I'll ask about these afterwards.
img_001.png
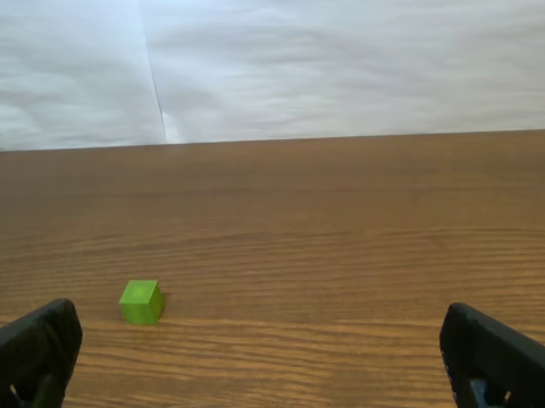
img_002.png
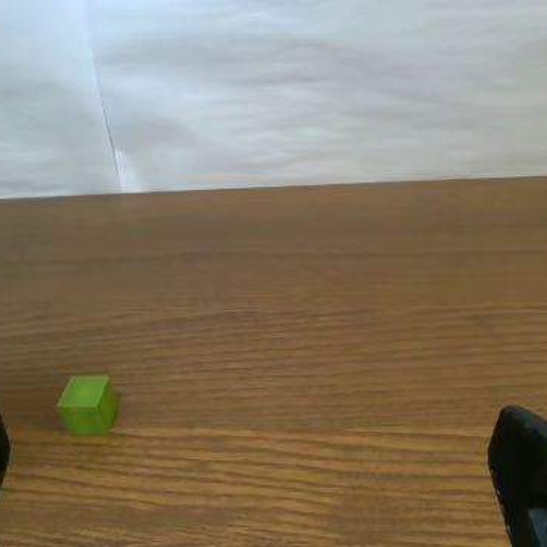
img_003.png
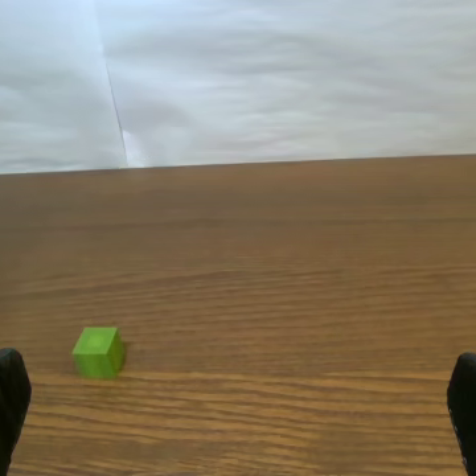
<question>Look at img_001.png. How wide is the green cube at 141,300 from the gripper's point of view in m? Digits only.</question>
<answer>0.037</answer>
